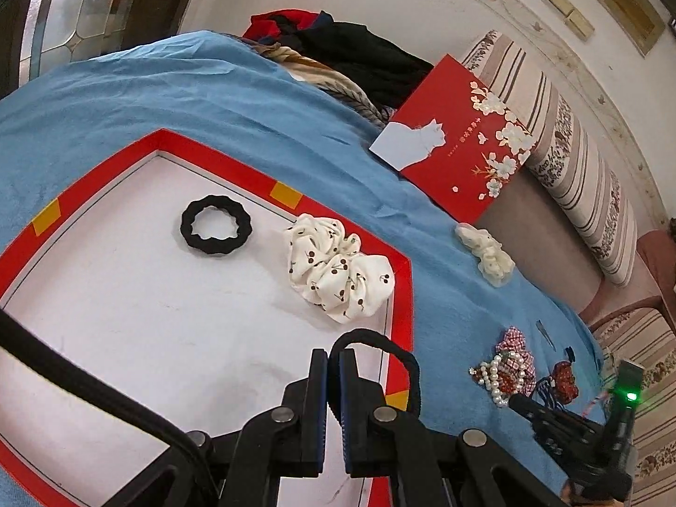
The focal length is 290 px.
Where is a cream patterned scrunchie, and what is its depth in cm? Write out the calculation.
Location: (350, 283)
Endpoints: (285, 231), (380, 305)
Apparent size = √((380 - 285)² + (305 - 231)²) = 120 px
Physical size ≈ 8.1 cm
Distance from the camera = focal length · physical size / apparent size = 290 · 8.1 / 120 = 19.6 cm
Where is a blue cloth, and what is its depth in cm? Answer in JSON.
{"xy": [202, 85], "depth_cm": 31.9}
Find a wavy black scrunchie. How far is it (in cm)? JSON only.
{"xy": [213, 245], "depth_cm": 17.8}
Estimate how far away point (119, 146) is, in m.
0.188
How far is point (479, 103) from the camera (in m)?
0.370
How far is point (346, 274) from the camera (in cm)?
18.2
